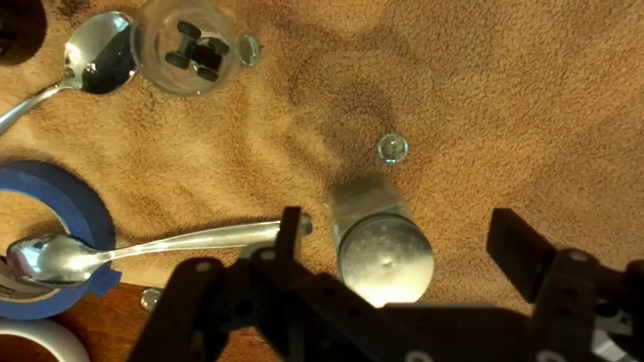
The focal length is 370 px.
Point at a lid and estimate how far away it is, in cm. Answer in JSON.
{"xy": [385, 254], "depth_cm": 16.2}
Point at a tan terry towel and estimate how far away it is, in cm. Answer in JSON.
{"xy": [501, 79], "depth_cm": 24.8}
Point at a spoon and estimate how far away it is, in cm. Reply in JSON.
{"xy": [99, 61], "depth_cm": 22.5}
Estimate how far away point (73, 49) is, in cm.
22.7
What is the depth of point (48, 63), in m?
0.243
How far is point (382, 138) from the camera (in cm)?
25.2
